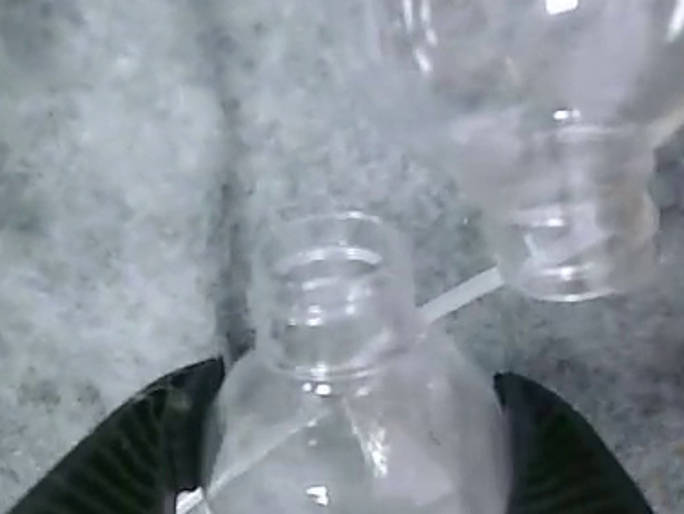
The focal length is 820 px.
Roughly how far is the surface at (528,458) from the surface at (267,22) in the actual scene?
7.1 cm
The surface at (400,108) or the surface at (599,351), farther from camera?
the surface at (599,351)
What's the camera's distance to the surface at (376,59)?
12.1 cm
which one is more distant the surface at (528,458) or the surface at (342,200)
the surface at (342,200)
